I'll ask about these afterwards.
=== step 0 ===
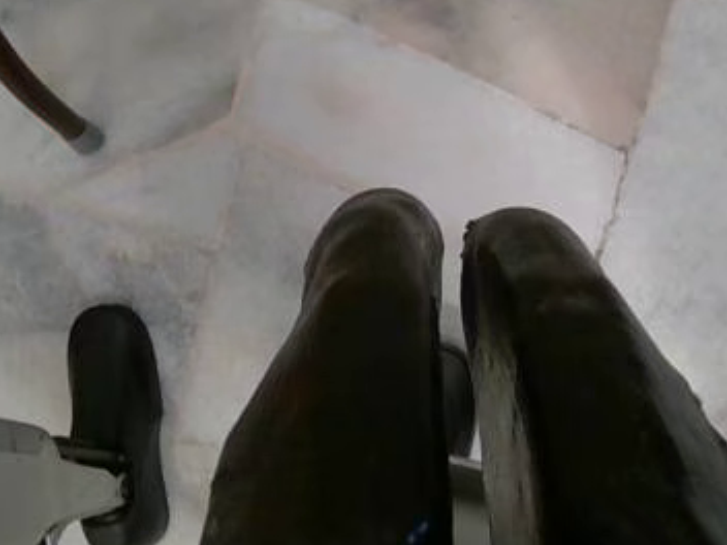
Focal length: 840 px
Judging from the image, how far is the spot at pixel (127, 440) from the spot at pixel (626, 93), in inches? 17.7
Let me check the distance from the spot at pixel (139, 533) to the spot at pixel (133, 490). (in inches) 1.3
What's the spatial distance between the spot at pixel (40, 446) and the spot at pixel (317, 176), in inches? 11.3
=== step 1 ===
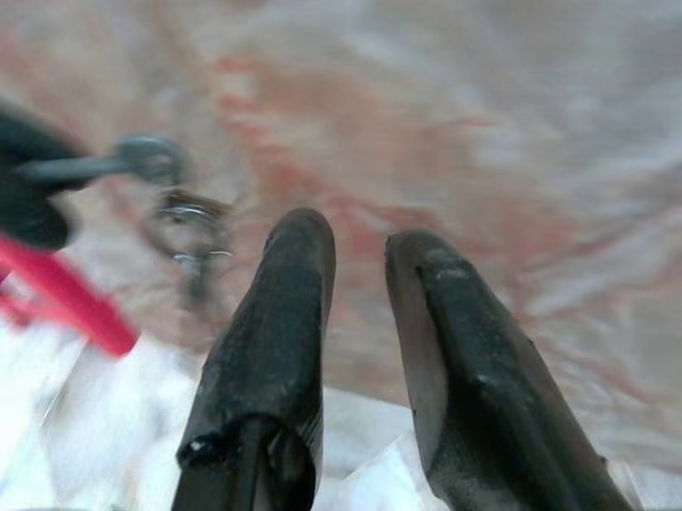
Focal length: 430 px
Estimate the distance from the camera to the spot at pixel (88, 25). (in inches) 9.4
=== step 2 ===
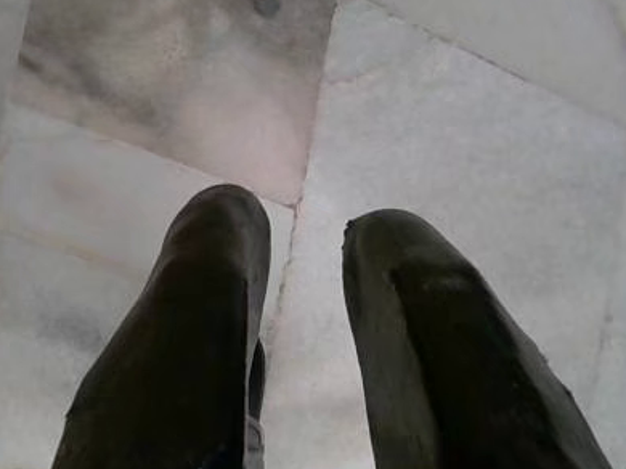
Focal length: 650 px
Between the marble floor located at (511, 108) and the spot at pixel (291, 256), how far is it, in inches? 10.7
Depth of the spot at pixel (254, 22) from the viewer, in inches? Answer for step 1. 8.2
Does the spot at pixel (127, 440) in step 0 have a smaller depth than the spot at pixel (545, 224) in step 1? No.
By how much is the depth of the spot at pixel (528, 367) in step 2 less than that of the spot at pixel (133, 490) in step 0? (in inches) 21.7
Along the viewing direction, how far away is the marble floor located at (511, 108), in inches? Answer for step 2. 26.6
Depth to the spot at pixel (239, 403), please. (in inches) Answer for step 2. 2.5
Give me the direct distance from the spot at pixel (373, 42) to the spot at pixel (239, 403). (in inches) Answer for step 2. 25.2
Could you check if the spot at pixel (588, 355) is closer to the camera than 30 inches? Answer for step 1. Yes.
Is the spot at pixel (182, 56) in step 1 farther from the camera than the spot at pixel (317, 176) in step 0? No.
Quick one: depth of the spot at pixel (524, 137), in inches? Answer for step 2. 26.7
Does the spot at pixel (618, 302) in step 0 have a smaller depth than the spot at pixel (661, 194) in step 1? Yes.
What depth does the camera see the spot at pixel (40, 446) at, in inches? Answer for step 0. 18.4
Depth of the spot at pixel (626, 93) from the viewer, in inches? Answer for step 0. 24.3
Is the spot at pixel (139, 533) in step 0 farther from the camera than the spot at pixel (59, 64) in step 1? Yes.
